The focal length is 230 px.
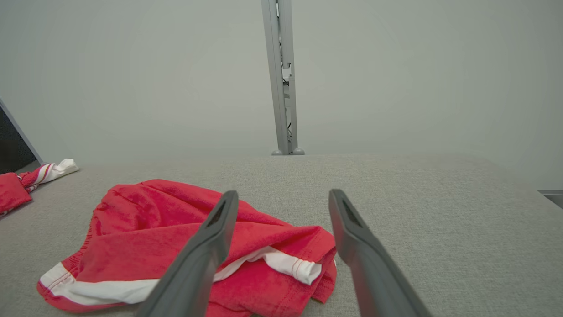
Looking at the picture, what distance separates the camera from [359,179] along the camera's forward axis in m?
0.356

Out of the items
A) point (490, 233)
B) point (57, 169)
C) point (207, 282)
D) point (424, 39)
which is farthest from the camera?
point (424, 39)

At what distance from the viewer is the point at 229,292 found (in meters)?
0.175

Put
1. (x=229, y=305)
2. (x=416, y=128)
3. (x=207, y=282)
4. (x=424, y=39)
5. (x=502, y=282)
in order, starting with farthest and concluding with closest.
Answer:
(x=416, y=128), (x=424, y=39), (x=502, y=282), (x=229, y=305), (x=207, y=282)

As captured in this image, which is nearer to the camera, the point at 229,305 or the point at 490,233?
the point at 229,305

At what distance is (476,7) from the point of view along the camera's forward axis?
0.536 metres

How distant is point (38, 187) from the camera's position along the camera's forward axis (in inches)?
16.99

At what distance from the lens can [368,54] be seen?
61.5 cm

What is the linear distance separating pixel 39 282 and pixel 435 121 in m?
0.878

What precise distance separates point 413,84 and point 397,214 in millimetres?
504

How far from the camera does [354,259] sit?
0.076 m

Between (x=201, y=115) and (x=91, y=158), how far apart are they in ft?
1.680

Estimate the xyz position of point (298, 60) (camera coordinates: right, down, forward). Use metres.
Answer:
(0.047, -0.271, 0.643)

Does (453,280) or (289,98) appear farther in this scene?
(289,98)

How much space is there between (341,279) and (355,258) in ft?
0.519

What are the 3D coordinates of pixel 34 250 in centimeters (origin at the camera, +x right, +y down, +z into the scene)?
(-32.0, 11.9, 26.5)

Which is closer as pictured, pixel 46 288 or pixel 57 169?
pixel 46 288

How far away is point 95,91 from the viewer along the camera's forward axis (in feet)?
2.380

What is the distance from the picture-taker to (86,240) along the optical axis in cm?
24.7

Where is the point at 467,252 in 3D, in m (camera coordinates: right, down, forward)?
(0.195, 0.098, 0.224)

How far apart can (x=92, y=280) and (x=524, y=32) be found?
0.952 m

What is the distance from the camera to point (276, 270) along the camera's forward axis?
0.182m

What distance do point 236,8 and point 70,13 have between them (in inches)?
18.77
